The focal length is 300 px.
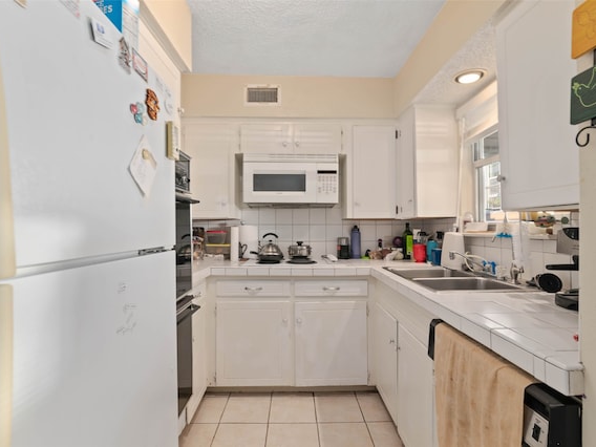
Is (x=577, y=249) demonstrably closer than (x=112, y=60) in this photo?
No

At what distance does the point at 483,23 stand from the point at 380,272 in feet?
4.69

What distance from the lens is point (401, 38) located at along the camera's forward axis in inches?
83.7

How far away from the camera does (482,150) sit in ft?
7.43

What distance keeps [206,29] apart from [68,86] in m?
1.84

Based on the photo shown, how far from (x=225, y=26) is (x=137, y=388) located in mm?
2119

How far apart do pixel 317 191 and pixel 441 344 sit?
1.62 m

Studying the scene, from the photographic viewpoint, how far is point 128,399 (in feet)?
2.38

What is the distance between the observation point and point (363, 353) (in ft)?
7.26

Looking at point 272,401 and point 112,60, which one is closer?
point 112,60

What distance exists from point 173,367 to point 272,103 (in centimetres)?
221

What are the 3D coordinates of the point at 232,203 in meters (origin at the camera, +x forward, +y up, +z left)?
(2.62, 0.18, 0.56)

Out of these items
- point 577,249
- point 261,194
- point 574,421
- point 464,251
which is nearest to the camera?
point 574,421

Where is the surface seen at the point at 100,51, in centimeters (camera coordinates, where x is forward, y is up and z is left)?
(63, 35, 41)

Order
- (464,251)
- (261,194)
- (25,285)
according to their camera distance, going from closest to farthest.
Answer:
1. (25,285)
2. (464,251)
3. (261,194)

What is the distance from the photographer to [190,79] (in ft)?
8.53

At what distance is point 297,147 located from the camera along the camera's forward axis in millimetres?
2609

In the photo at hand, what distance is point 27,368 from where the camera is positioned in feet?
1.50

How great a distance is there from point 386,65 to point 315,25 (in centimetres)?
78

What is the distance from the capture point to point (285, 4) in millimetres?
1808

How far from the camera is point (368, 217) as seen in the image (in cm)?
265

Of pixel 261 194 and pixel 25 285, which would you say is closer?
pixel 25 285

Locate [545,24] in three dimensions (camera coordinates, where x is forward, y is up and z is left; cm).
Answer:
(103, 68, -84)
